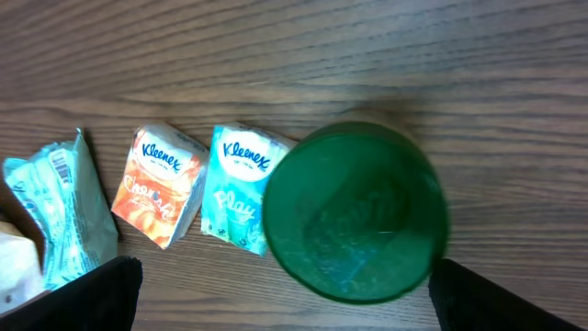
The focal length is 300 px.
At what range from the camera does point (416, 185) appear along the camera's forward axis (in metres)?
0.10

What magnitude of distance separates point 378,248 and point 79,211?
0.728 ft

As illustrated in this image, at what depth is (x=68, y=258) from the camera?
223mm

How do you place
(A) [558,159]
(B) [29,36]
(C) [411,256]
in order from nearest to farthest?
(C) [411,256]
(A) [558,159]
(B) [29,36]

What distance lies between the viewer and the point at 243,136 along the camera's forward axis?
0.17 metres

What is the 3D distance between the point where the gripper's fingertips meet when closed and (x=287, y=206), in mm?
25

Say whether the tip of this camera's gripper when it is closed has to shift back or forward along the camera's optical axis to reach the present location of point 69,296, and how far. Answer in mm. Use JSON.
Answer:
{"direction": "back", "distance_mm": 29}

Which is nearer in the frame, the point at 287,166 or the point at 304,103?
the point at 287,166

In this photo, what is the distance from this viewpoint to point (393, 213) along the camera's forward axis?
0.325 feet

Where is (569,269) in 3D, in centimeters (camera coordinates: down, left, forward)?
(5.9, -15.4, 16.4)

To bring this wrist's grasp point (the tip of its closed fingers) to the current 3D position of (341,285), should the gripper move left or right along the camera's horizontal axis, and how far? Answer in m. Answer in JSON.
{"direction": "right", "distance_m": 0.019}

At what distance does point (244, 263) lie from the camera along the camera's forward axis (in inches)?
8.86

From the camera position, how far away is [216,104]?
19.9 cm

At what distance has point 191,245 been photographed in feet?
0.77

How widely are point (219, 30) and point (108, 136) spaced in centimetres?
12.4

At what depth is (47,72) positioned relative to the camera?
0.762ft

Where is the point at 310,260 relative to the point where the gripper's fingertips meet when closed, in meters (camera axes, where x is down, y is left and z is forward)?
(0.001, -0.007, 0.017)

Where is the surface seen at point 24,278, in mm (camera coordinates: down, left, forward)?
(106, 249, 275)

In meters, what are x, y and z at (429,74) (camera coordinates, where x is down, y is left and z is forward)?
(-0.049, -0.074, 0.160)

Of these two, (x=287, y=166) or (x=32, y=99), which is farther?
(x=32, y=99)

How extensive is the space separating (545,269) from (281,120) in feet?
0.57

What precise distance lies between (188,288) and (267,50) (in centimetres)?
19.8

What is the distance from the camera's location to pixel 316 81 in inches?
6.98

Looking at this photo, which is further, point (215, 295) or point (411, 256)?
point (215, 295)

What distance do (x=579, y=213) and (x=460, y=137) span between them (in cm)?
7.2

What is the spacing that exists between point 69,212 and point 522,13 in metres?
0.31

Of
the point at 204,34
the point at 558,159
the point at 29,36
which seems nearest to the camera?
the point at 558,159
